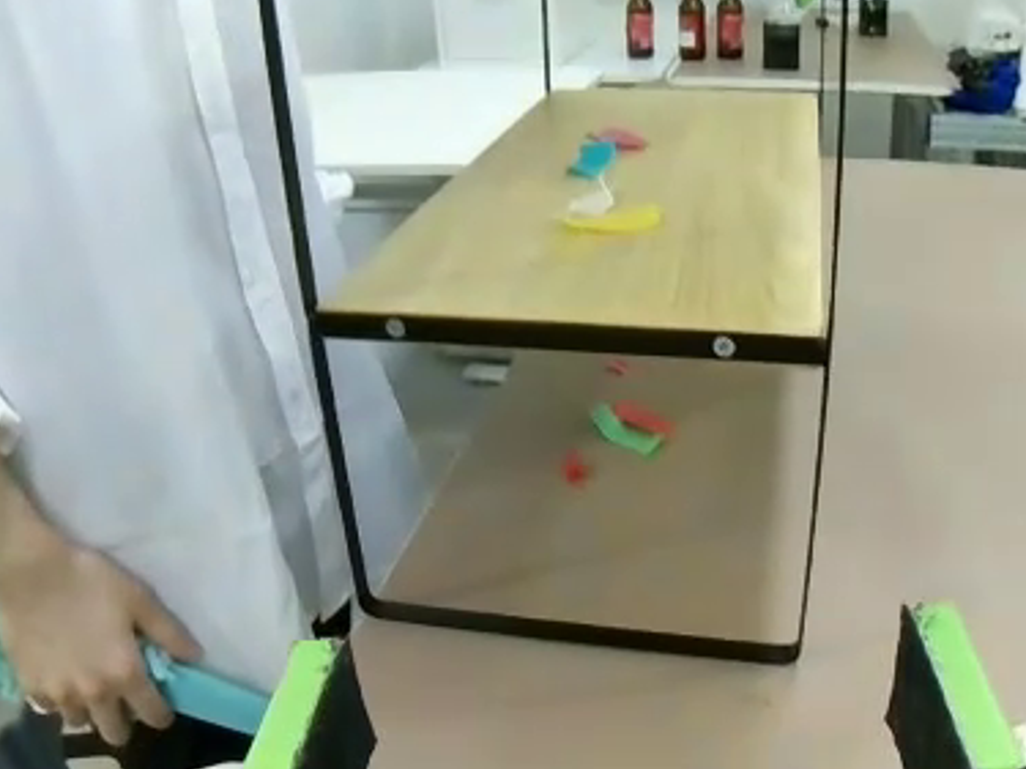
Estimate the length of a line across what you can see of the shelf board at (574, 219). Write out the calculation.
Real size ≈ 19.4 cm
Endpoints: (415, 213), (825, 229)
Size in the image = sqrt((825 - 415)^2 + (229 - 213)^2) = 410 px
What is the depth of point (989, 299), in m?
0.739
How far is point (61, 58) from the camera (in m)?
0.455
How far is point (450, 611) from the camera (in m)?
0.452
